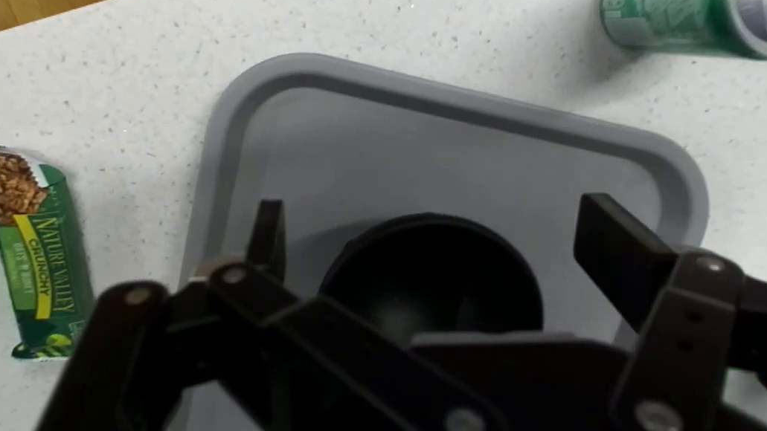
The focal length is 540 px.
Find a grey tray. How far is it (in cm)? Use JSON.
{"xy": [369, 143], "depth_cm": 32.4}
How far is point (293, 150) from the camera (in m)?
0.32
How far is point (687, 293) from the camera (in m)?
0.10
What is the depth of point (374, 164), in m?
0.33
